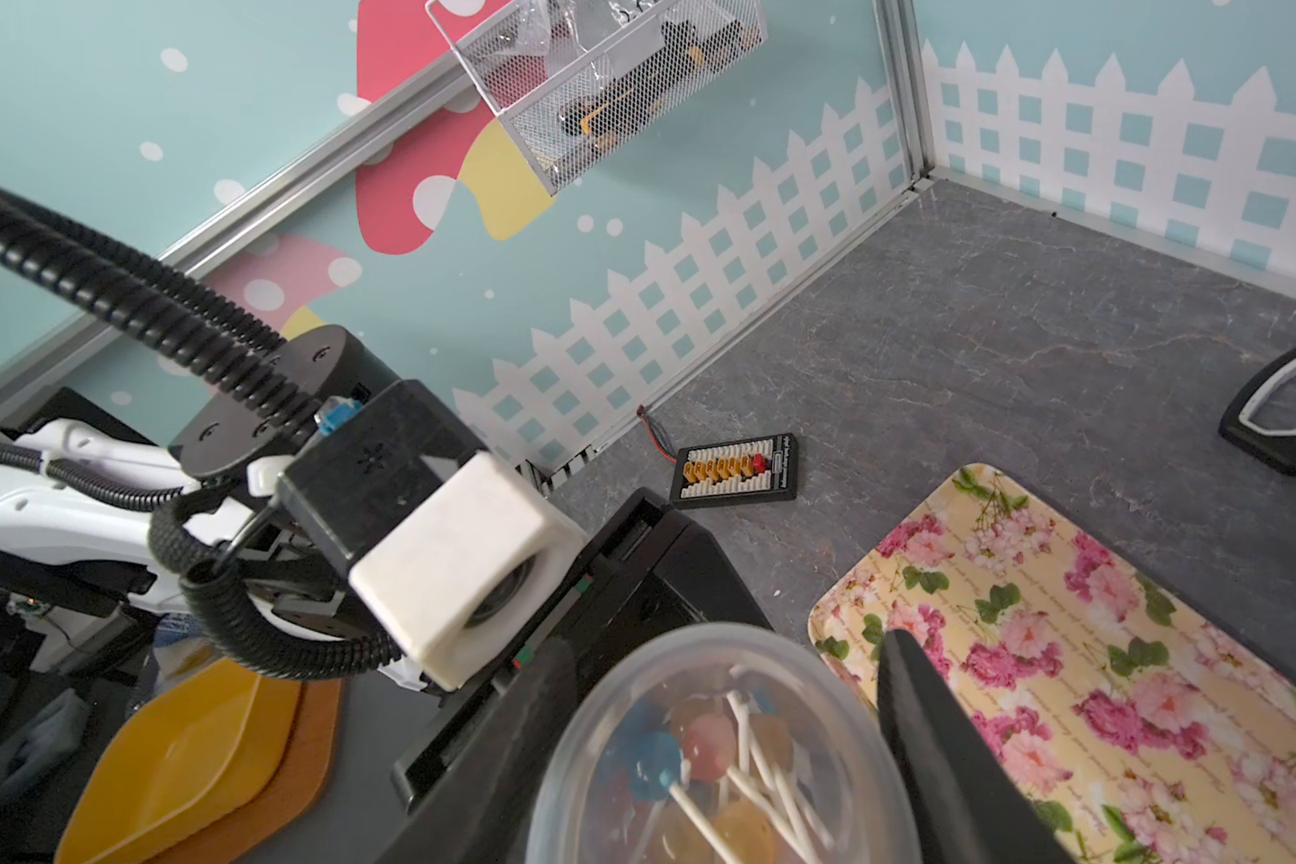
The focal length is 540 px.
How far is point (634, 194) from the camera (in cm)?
67.1
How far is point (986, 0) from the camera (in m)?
0.599
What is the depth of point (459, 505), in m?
0.096
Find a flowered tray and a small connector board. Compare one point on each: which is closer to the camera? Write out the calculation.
Flowered tray: at (1182, 763), depth ≈ 32.6 cm
Small connector board: at (729, 474), depth ≈ 58.8 cm
Comparison: 32.6 < 58.8
Answer: flowered tray
